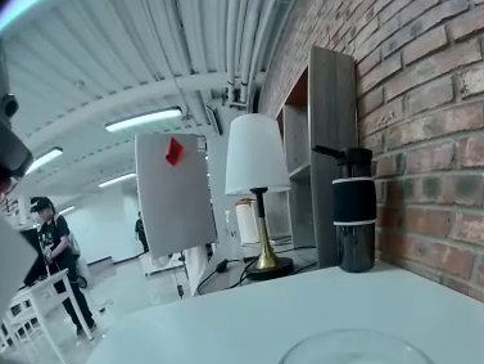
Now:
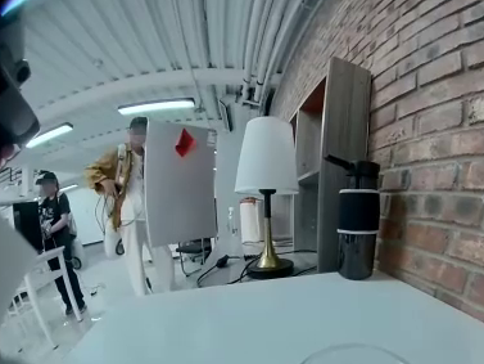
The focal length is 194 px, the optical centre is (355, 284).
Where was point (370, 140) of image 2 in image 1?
[360, 127]
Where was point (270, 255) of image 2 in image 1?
[268, 255]
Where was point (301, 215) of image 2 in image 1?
[297, 211]
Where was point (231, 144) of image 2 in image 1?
[222, 148]
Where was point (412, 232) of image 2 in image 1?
[412, 217]
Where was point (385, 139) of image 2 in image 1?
[375, 124]
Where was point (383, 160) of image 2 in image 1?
[375, 145]
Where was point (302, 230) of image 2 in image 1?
[300, 227]
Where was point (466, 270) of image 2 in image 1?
[472, 253]
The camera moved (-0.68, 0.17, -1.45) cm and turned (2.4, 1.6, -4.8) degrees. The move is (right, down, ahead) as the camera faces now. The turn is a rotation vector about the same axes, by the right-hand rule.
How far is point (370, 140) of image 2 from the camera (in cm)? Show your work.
In image 1: (360, 127)
Lens distortion: too large to triangulate
Depth ≈ 46.9 cm
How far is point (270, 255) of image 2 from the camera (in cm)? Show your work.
In image 1: (268, 255)
Lens distortion: too large to triangulate
Depth ≈ 48.3 cm
